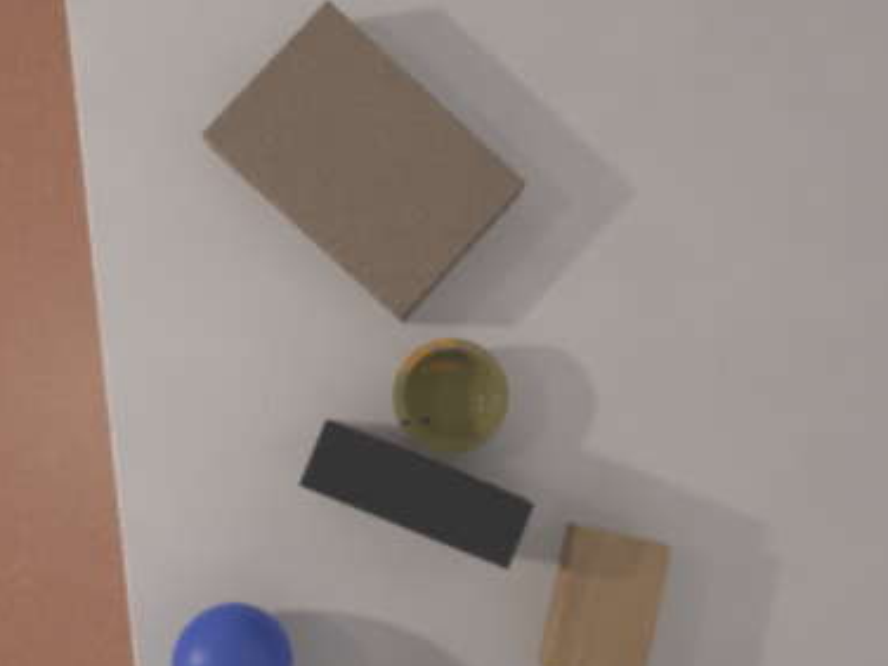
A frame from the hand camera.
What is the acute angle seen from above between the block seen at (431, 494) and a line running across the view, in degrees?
22
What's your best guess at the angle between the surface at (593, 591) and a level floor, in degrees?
0
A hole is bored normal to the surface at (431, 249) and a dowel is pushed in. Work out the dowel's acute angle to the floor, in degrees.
90
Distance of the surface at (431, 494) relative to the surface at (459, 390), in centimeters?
7
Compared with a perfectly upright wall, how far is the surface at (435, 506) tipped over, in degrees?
90
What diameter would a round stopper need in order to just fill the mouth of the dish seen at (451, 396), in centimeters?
5
